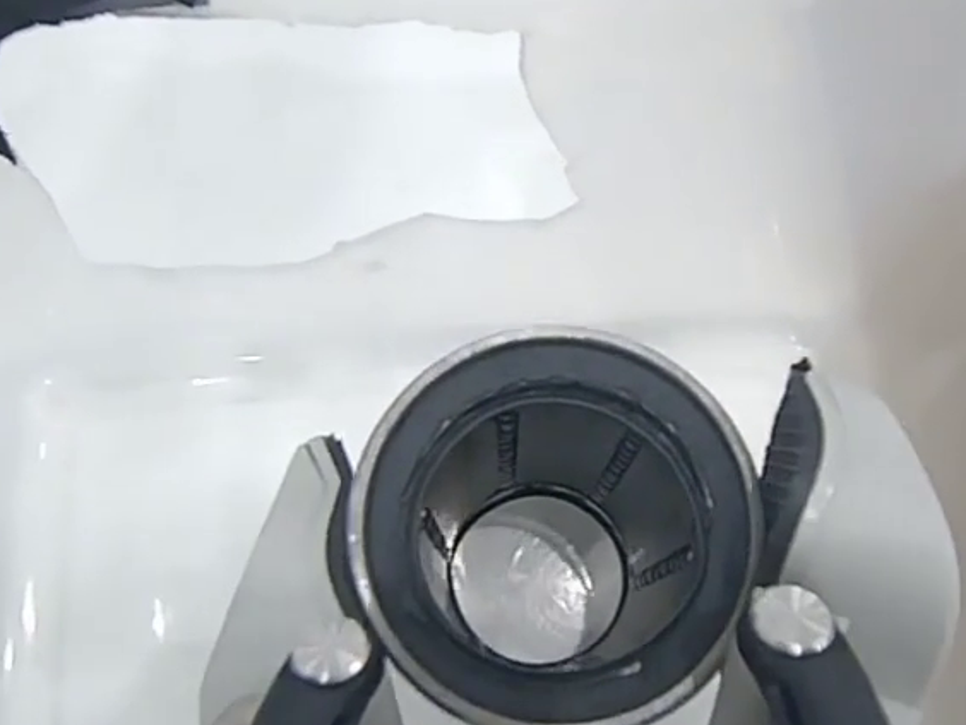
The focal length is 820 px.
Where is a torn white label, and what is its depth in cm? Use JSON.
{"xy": [292, 137], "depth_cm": 10.9}
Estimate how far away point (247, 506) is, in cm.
16.3
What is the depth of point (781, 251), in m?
0.154
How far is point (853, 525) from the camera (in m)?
0.099
